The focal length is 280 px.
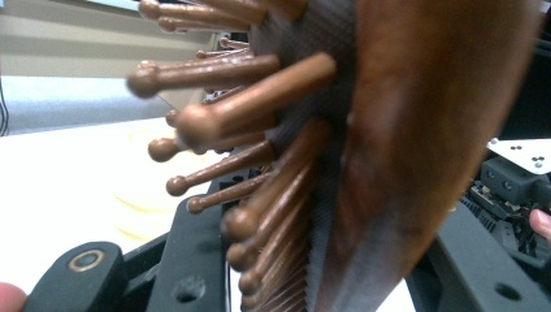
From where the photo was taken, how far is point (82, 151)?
37.6 centimetres

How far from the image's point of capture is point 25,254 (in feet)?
0.775

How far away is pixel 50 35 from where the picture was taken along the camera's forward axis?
46.53 inches

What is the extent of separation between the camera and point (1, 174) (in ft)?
0.982

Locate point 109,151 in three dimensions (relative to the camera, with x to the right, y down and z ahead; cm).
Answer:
(-23.2, -0.7, 39.2)

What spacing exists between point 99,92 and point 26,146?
1356 millimetres

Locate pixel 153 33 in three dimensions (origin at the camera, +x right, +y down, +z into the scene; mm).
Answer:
(-640, -648, 1477)

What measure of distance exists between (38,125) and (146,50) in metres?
0.650

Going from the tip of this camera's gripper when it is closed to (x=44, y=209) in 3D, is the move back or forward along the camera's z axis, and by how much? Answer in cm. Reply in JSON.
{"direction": "forward", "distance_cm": 16.5}

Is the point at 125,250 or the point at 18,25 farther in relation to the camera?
the point at 18,25

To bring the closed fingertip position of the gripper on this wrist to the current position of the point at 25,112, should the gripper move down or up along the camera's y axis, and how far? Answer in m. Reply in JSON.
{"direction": "up", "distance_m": 0.209}

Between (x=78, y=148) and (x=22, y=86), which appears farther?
(x=22, y=86)

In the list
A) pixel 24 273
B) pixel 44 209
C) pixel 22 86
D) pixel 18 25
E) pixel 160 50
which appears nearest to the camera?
pixel 24 273

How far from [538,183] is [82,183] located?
1.505 feet

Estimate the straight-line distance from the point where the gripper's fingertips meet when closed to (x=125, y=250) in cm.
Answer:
21.2

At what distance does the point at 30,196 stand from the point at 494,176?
46.4 cm

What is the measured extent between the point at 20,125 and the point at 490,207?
1.785 m

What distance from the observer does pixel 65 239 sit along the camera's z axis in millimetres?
257

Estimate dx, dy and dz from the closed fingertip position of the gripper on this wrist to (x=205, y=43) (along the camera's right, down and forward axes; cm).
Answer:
(-43.6, -69.2, 161.0)

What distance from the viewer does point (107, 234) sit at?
0.835 ft

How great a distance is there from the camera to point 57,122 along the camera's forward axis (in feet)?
4.774

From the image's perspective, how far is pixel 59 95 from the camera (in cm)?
138.5

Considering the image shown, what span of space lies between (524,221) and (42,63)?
5.322ft

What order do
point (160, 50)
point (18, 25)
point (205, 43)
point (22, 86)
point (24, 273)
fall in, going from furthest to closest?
point (205, 43), point (160, 50), point (22, 86), point (18, 25), point (24, 273)

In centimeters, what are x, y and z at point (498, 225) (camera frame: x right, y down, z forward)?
(21.2, 6.6, 26.6)

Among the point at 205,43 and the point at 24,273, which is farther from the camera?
the point at 205,43

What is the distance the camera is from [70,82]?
1385 mm
